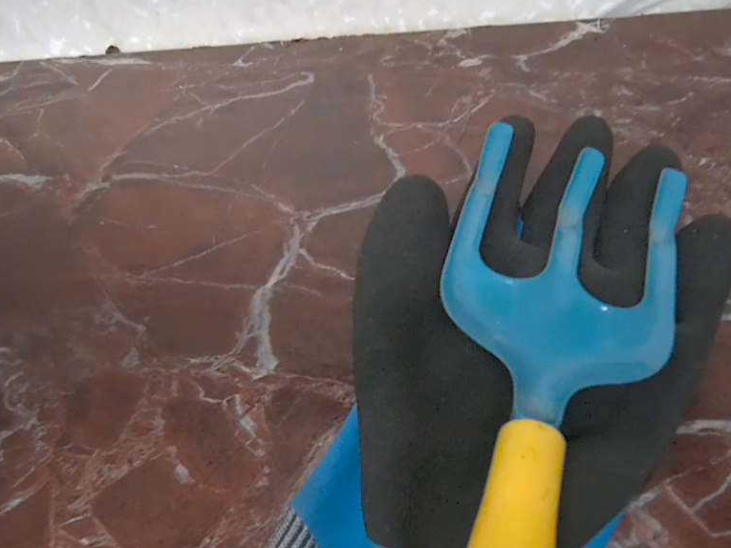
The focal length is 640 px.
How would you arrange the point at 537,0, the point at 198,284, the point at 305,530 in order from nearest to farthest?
the point at 305,530 < the point at 198,284 < the point at 537,0

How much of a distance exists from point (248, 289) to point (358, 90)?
0.461 feet

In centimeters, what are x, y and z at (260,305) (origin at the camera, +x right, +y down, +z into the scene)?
(-4.1, 1.2, 24.6)

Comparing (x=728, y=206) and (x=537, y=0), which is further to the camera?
(x=537, y=0)

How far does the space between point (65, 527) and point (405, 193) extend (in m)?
0.15

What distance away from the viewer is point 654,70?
1.147 ft

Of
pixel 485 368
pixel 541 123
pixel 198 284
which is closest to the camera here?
pixel 485 368

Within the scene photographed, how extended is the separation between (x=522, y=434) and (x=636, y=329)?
0.06 meters

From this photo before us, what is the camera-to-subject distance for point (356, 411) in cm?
19.7

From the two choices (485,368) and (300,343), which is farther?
(300,343)

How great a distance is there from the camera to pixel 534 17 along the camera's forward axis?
0.43 metres

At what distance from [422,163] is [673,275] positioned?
0.404 feet

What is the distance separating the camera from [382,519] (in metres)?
0.17

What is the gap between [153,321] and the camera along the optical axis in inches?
9.49

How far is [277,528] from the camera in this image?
0.18 meters

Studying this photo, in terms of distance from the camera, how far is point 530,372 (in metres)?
0.18

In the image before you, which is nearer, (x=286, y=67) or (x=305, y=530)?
(x=305, y=530)

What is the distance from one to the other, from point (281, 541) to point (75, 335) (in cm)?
12.0

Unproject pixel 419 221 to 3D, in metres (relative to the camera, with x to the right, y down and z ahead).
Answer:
(0.017, -0.015, 0.227)

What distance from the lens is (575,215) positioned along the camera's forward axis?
0.23 meters

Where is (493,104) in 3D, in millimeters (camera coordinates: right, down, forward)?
(61, -74, 334)

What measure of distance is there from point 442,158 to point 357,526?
0.18 metres

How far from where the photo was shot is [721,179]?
0.941 feet
